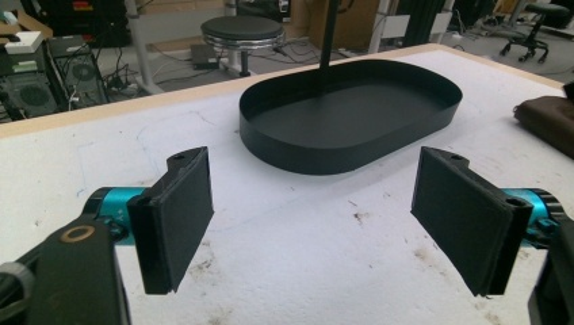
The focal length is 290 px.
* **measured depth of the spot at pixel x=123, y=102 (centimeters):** 35.1
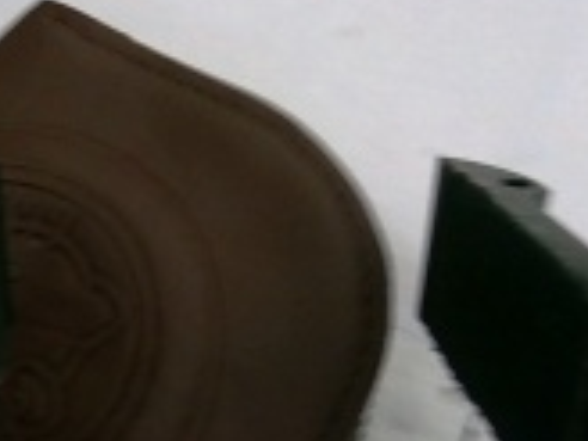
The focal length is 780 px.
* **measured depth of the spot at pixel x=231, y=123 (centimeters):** 13.9
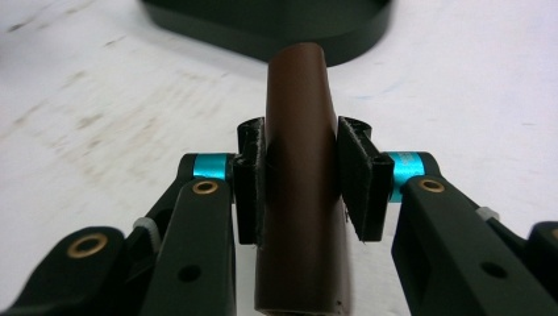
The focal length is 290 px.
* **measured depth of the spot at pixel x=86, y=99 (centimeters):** 26.9
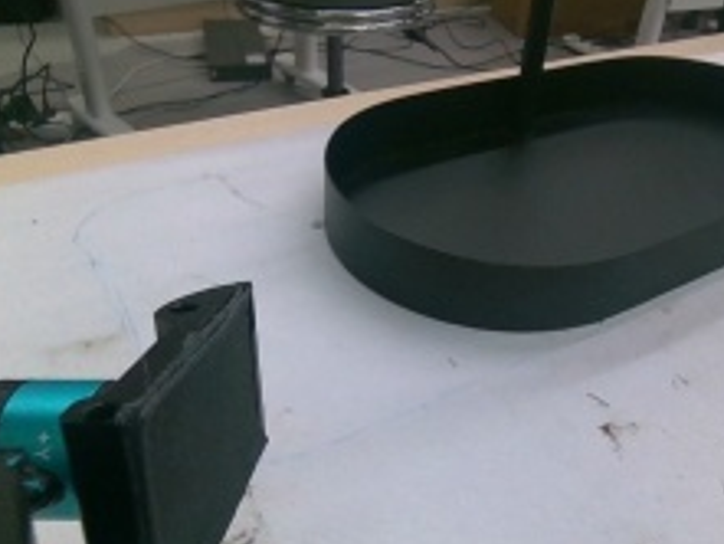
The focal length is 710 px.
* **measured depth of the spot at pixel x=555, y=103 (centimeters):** 40.7
